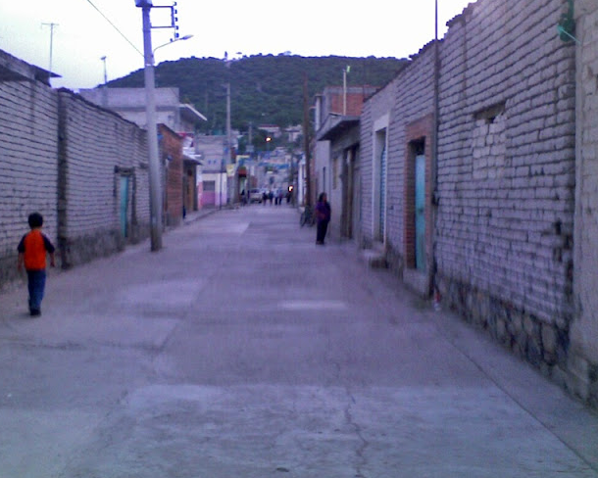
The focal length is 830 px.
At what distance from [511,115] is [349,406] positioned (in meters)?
4.05

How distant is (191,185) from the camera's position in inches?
2170

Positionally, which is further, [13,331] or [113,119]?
[113,119]

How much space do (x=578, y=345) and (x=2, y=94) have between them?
10195 millimetres

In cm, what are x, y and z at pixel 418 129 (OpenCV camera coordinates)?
(207, -190, 1453)

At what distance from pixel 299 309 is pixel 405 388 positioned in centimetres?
487

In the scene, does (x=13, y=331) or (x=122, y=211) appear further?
(x=122, y=211)

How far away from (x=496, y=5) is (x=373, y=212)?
419 inches

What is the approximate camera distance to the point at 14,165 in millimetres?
14287

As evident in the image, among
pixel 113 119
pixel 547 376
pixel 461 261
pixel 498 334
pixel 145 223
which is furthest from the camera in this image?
pixel 145 223

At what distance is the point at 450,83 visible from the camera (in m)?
12.3

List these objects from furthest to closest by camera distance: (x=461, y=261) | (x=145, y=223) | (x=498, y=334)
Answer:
(x=145, y=223)
(x=461, y=261)
(x=498, y=334)

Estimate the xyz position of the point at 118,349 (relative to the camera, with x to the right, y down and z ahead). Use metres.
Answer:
(-2.07, 1.26, 9.50)

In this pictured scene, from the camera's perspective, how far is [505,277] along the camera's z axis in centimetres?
945

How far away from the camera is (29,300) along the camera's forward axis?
11621 mm

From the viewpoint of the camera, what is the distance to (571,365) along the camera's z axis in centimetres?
733

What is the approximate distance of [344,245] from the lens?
2586cm

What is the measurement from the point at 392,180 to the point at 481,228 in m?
6.97

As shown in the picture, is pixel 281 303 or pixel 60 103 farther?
pixel 60 103

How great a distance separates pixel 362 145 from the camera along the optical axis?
22.6 metres

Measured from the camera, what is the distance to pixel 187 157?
155 ft

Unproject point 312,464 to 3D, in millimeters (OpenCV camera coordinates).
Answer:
(87, 1508, 5602)

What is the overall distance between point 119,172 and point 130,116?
2488cm
